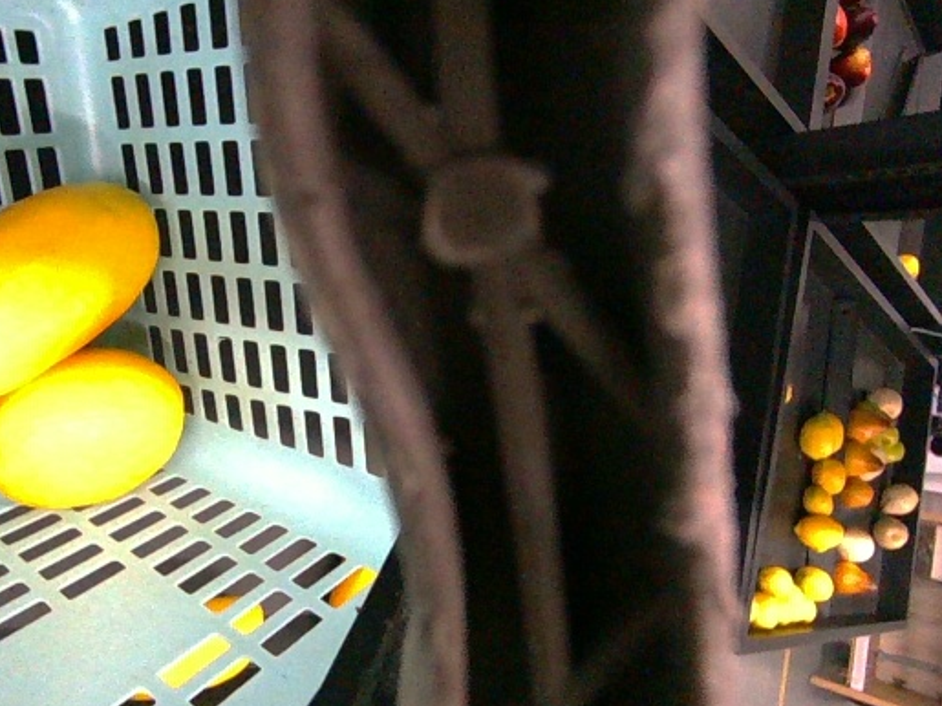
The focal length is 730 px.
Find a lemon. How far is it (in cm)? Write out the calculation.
Position in the image: (81, 427)
Edges: (47, 371), (119, 498)
Size in pixels = √((119 - 47)² + (498 - 371)²) = 146 px
True size ≈ 6.1 cm
Distance = focal length × true size / size in pixels = 730 × 6.1 / 146 = 30.5 cm
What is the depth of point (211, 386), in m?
0.326
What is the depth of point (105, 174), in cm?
31.2
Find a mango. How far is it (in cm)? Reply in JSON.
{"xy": [15, 293], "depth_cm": 24.7}
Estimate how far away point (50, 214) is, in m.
0.262
